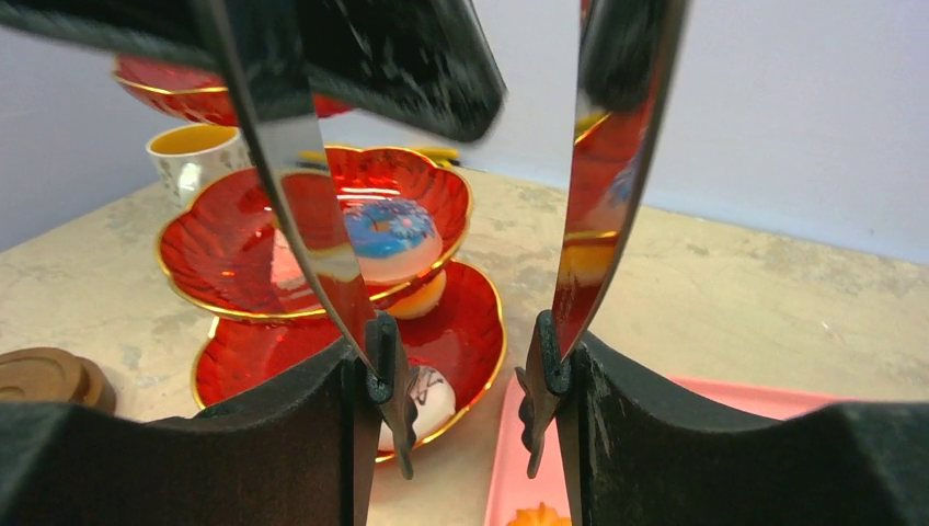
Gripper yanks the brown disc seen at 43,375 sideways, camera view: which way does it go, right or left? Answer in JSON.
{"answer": "right"}
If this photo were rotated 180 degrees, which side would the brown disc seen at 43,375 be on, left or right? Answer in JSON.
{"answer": "right"}
